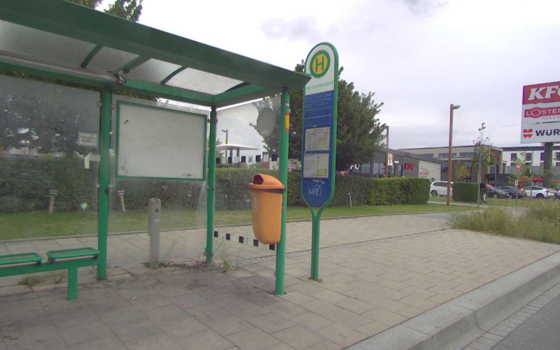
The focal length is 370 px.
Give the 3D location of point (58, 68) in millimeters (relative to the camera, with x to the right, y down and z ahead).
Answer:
(-2231, -1028, 3647)

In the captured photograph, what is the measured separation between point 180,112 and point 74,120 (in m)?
1.33

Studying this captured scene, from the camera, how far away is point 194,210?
11608mm

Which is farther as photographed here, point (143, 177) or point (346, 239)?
point (346, 239)

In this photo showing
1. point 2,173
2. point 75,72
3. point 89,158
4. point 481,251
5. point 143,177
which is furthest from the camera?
point 2,173

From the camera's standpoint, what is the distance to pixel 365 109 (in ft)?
54.0

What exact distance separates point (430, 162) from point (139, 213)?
67.7 meters

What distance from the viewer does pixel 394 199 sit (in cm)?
2050

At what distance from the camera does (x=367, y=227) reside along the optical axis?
974cm

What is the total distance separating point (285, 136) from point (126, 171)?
6.56 ft

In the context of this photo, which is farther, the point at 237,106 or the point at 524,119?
the point at 524,119

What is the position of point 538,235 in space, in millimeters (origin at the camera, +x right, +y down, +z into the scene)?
(6522, 1478, 9610)

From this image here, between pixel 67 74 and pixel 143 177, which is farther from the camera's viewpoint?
pixel 143 177

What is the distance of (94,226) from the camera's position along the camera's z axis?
24.3ft

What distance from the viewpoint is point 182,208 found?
11.8 meters

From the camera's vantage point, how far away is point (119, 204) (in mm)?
10341

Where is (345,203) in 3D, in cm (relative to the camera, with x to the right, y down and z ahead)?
(300, 127, 1713)

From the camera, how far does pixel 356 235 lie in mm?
8376

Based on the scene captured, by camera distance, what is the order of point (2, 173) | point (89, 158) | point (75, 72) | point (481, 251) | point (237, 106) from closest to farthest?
point (75, 72) < point (89, 158) < point (237, 106) < point (481, 251) < point (2, 173)

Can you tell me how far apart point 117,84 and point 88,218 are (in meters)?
5.08

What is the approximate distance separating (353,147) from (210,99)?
33.3 ft

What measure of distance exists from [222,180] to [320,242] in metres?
6.66

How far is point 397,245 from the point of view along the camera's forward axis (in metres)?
7.35
